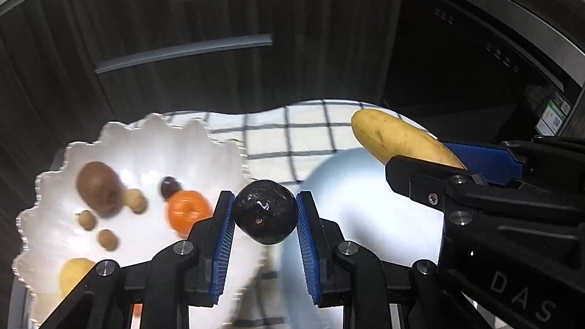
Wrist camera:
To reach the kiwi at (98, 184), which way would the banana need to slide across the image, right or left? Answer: left
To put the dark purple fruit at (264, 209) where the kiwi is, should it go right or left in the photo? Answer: left
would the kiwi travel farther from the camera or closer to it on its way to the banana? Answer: closer
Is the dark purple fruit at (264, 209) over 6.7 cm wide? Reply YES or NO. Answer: NO
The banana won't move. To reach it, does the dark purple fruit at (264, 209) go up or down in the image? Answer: up
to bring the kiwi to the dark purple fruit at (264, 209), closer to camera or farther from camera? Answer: closer
